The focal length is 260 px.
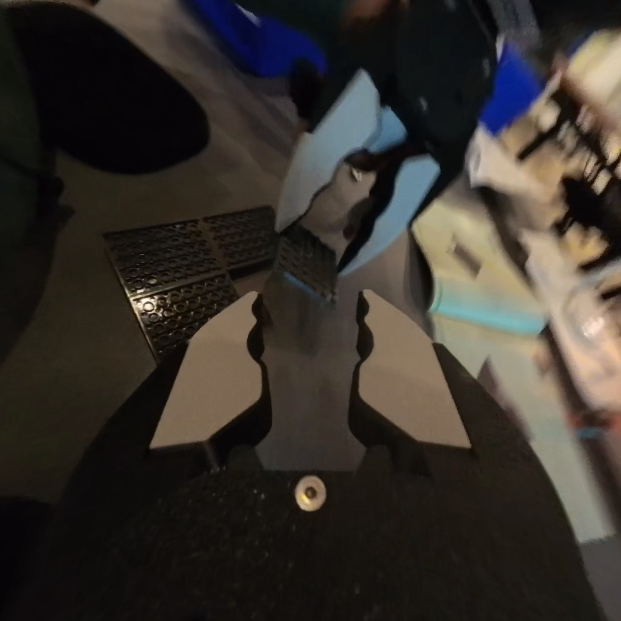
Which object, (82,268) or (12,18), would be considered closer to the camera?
(82,268)

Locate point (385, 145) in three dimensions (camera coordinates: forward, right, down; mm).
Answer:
(181, 52, -115)

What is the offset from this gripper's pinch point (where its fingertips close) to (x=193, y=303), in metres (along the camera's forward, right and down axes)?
(0.033, -0.079, 0.004)

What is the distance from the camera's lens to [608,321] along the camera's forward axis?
0.429 meters

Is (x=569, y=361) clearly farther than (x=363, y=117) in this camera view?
Yes

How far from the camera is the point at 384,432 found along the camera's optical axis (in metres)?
0.066

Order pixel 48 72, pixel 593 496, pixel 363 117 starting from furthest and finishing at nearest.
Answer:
pixel 593 496 > pixel 48 72 > pixel 363 117

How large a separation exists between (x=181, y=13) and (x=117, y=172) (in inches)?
11.60

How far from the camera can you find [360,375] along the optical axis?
79 millimetres

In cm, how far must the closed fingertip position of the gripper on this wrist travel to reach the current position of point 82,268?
15.0

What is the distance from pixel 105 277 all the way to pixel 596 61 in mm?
5942

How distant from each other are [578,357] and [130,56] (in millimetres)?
613

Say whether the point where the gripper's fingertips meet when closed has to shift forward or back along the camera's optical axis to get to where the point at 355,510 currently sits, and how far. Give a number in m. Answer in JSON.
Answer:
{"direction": "back", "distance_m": 0.097}

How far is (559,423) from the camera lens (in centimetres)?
28.2

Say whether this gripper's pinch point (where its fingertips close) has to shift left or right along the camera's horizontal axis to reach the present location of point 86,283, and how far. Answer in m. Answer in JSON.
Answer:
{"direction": "left", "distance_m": 0.142}

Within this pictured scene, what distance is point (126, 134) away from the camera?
0.205m

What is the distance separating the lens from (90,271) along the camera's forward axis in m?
0.169

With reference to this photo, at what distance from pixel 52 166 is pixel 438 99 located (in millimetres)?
261

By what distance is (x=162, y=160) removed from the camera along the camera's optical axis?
8.64 inches

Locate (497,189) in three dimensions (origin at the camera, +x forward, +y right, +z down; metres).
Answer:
(0.491, 0.353, -0.228)

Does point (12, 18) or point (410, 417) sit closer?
point (410, 417)

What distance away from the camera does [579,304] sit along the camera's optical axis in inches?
15.98

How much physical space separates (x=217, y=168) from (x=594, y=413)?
0.448m

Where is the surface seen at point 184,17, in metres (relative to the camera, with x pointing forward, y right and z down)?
(0.330, -0.159, -0.371)

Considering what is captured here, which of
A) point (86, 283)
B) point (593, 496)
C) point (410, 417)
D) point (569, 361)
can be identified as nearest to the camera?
point (410, 417)

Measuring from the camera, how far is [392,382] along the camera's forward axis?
77mm

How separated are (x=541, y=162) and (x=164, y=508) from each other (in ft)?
15.617
